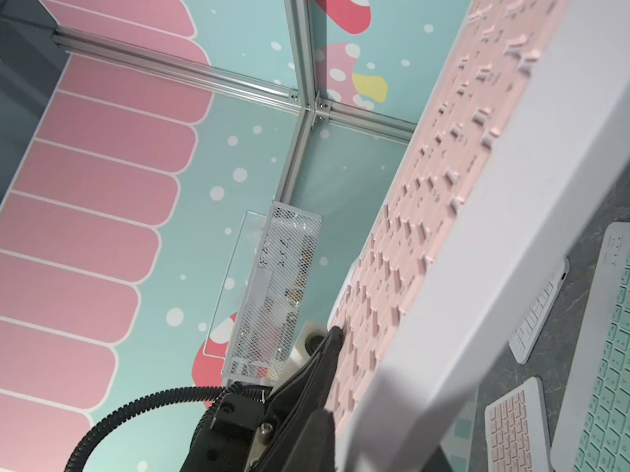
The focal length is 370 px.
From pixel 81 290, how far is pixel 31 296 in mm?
81

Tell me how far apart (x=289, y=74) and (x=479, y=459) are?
27.93 inches

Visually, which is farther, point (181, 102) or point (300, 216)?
point (181, 102)

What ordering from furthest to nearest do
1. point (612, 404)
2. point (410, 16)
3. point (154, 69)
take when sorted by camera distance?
point (154, 69) → point (410, 16) → point (612, 404)

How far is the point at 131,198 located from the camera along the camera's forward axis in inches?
30.06

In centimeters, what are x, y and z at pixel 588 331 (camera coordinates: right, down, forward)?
(28.6, 9.3, 34.2)

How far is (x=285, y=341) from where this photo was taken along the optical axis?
563 millimetres

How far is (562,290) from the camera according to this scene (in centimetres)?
40.5

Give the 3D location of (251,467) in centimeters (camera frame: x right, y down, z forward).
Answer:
(-2.8, 10.2, 18.1)

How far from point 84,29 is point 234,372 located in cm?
69.8

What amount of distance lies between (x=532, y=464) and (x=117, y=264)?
72.9cm

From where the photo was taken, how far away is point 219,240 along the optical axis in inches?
29.10

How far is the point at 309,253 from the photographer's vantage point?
0.578 m

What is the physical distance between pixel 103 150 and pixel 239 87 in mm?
287

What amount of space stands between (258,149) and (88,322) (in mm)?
422

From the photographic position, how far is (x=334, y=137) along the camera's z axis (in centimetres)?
77.4

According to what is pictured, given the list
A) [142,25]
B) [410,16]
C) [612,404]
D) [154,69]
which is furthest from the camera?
[154,69]

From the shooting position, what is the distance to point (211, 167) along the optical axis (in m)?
0.770

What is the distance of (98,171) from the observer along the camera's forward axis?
77.6 centimetres

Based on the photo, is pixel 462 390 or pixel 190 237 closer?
pixel 462 390

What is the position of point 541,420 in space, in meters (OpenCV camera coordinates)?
(0.263, 0.200, 0.389)

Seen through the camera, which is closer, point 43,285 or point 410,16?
point 410,16

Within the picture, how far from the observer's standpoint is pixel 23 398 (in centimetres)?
70.4
